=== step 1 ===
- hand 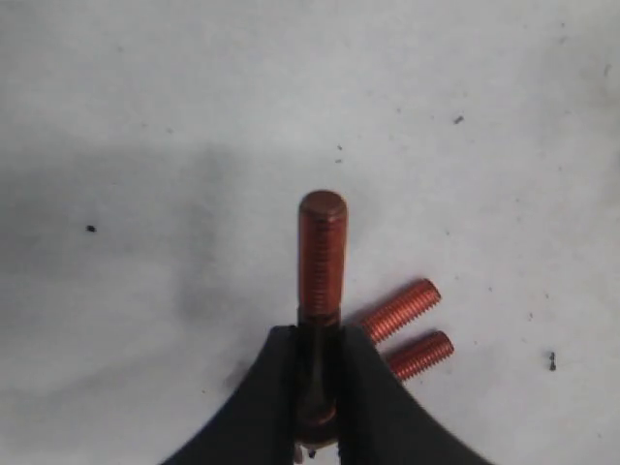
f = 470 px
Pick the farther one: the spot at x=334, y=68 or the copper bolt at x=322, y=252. the spot at x=334, y=68
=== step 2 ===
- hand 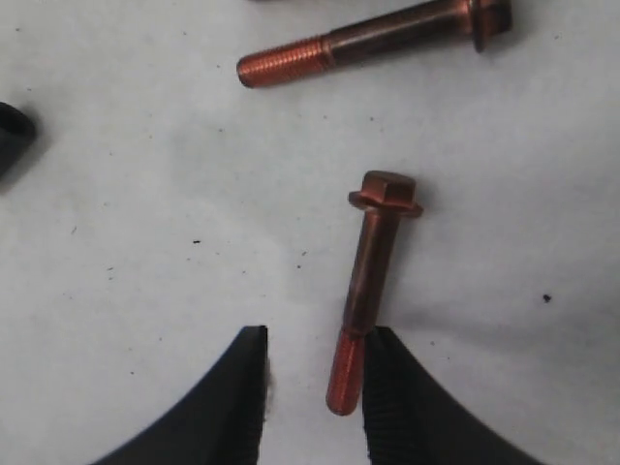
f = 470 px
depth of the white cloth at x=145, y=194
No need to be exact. 16 cm
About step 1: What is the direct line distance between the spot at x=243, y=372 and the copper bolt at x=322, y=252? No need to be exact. 9 cm
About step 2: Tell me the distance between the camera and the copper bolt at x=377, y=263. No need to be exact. 13 cm
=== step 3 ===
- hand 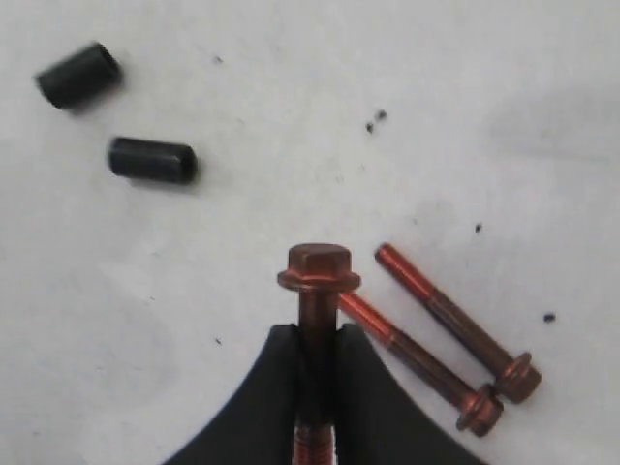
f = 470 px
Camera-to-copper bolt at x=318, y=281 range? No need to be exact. 10 cm
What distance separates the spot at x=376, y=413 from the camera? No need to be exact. 8 cm
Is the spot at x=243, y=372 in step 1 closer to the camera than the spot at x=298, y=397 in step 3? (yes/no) no
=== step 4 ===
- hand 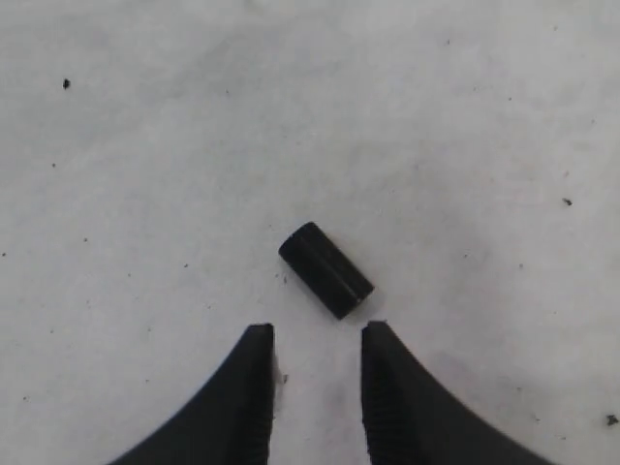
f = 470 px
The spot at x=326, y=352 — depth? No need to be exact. 17 cm
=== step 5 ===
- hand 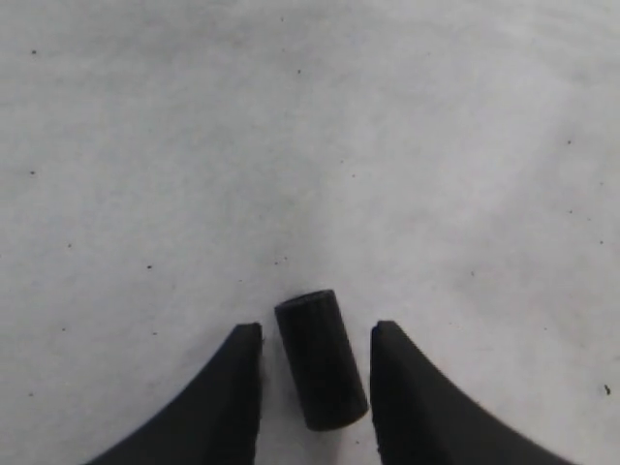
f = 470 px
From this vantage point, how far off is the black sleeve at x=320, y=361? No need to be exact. 12 cm
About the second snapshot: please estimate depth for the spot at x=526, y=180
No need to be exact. 12 cm
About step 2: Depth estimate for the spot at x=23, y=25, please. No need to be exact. 16 cm
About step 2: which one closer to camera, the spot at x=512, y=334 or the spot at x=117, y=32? the spot at x=512, y=334
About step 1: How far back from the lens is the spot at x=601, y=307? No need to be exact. 19 cm
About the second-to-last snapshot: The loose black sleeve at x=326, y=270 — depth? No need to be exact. 16 cm
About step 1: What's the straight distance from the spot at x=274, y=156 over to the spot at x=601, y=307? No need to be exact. 14 cm
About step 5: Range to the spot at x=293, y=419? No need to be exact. 13 cm
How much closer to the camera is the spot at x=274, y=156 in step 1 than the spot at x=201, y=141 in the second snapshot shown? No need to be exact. 2 cm
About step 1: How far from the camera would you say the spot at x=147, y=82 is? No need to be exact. 11 cm
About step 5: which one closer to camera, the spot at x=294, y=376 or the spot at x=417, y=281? the spot at x=294, y=376
